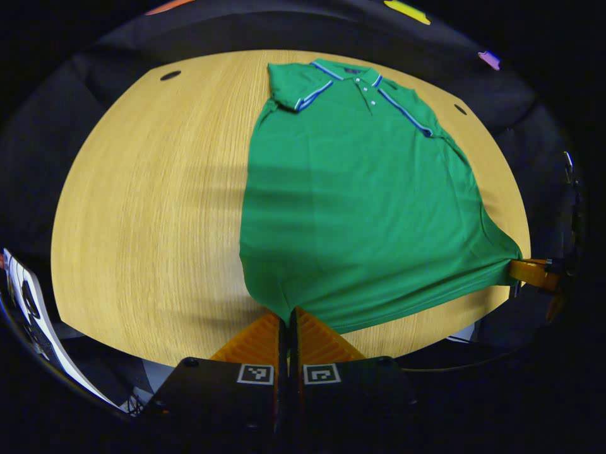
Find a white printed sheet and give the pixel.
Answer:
(24,296)

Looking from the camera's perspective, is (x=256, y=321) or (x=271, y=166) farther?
(x=271, y=166)

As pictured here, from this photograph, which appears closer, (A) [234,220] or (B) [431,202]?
(A) [234,220]

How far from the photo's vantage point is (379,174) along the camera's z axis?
24.9 cm

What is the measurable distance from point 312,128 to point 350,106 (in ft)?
0.347

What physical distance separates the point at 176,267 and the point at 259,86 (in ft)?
1.199

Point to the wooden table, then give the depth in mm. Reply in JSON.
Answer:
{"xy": [153, 209], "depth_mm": 192}

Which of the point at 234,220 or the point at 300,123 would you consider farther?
the point at 300,123

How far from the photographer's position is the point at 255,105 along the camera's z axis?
0.263 m

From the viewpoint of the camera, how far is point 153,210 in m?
0.192

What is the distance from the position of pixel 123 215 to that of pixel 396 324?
0.375m

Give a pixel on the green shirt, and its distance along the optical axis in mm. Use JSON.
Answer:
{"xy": [355, 209], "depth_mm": 228}

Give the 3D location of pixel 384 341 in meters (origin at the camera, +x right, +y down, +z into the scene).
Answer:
(0.100, 0.152, 0.189)

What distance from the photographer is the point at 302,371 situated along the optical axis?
0.210 feet

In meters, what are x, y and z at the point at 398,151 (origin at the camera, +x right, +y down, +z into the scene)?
(0.150, -0.134, 0.272)

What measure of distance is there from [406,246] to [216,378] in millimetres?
237

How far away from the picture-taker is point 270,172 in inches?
8.97

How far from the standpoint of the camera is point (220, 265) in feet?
0.619

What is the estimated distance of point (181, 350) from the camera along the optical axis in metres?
0.152

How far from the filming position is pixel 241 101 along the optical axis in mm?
264
